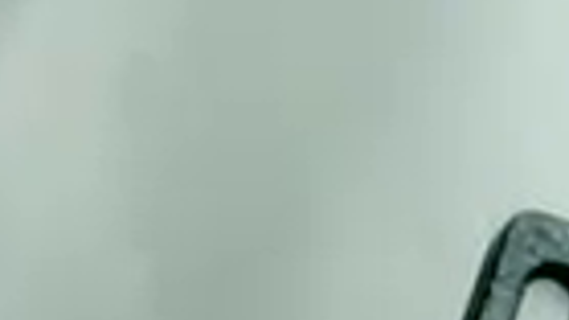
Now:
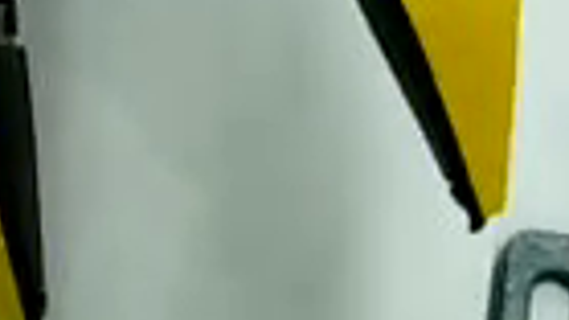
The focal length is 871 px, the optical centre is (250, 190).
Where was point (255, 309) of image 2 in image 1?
[199, 233]
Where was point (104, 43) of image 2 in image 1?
out of view
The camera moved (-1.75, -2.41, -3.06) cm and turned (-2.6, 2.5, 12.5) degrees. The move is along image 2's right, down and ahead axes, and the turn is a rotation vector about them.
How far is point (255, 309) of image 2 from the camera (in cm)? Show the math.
Same point in image 1: (199, 233)
Lens distortion: small
Without the rotation = (199, 233) rotated by (2.6, -2.5, -12.5) degrees = (167, 208)
Shift in y = 208 − 309 = -101 px
Pixels from centre = 208 − 190 = 18 px
Depth = (focal length × move down − pixels from centre × move ahead) / shift = (871 × (-2.41) − 18 × (-3.06)) / (-101) = (-2099.11 − (-55.08)) / (-101) = -2044.03 / (-101) = 20.2 cm
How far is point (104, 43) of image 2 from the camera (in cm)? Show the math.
Same point in image 1: out of view, so can't triangulate
Depth by eye ≈ 22.9 cm
